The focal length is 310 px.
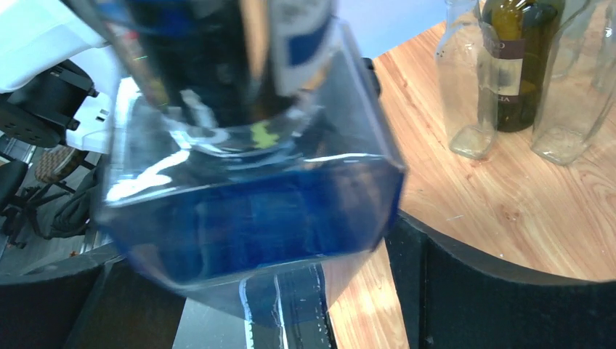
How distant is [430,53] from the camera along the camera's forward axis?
0.60 m

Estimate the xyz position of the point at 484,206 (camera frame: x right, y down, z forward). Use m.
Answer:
(0.243, 0.046, 0.419)

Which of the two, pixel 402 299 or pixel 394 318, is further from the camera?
pixel 394 318

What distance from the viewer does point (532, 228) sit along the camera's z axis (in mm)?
381

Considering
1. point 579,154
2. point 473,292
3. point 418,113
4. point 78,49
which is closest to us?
point 473,292

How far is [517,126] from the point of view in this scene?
437mm

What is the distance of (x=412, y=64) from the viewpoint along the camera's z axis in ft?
1.99

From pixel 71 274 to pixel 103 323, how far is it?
0.055ft

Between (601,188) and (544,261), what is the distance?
0.375 ft

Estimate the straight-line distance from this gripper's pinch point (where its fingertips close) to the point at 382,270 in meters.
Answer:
0.33

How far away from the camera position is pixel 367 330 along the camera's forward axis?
1.332 feet

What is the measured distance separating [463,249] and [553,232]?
0.38 meters

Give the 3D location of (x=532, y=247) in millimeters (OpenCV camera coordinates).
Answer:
(273, 90, 372)

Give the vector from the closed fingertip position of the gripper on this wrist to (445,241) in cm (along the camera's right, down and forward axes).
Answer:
(5.1, 0.3, -4.9)

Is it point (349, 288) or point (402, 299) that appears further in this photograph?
point (349, 288)

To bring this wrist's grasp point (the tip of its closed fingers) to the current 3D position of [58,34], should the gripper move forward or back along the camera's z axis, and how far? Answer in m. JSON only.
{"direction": "forward", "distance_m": 0.074}

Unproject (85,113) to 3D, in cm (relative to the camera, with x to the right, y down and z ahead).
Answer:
(-24.8, -6.7, 35.0)

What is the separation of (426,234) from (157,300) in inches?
3.68

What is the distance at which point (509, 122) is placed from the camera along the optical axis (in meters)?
0.43

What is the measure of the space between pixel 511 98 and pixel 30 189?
328.1 centimetres

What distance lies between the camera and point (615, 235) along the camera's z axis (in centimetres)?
34.4

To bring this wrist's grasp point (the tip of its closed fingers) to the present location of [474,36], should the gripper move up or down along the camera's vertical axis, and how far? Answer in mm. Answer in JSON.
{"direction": "up", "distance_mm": 157}

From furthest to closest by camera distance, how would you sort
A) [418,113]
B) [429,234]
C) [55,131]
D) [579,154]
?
[418,113] > [579,154] > [55,131] > [429,234]

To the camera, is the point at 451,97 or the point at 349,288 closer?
the point at 451,97

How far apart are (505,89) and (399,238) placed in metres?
0.35

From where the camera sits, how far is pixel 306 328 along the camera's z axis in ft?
1.45

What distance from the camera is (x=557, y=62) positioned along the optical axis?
0.34 m
